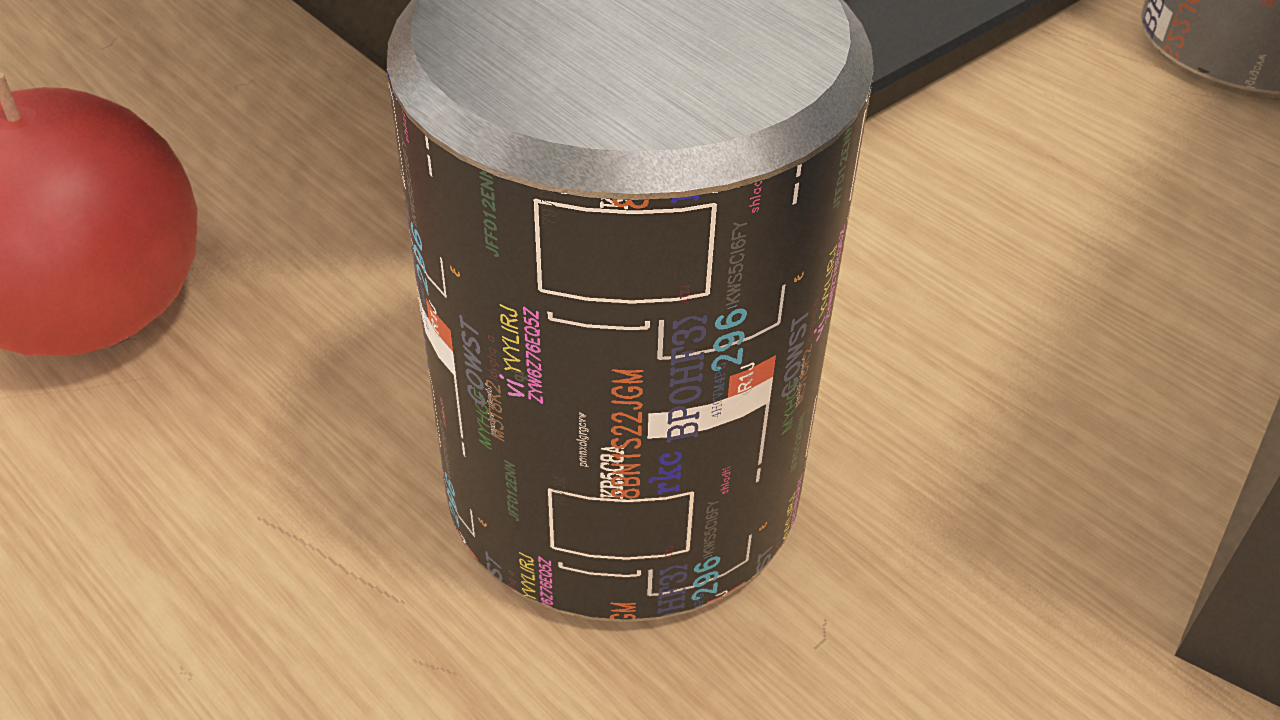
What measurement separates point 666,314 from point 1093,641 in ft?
0.39

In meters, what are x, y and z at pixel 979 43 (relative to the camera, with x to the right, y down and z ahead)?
(0.102, -0.095, 0.385)

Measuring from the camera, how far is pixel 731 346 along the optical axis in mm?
196

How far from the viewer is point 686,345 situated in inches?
7.58

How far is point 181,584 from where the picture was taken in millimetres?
252

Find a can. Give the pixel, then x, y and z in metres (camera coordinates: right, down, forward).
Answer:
(626, 278), at (-0.002, -0.012, 0.181)

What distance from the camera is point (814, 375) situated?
22.5 cm

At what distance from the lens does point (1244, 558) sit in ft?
0.73

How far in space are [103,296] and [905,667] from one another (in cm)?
17.9

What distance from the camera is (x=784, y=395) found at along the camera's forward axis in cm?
21.5

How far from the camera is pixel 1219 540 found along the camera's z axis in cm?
26.5

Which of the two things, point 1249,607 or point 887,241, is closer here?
point 1249,607

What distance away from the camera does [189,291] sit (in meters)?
0.31

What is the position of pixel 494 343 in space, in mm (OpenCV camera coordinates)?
(-23, -3, 199)

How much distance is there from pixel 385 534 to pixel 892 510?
10.5 centimetres

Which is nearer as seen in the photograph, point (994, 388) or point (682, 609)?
point (682, 609)

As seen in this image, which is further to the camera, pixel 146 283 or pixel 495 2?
pixel 146 283
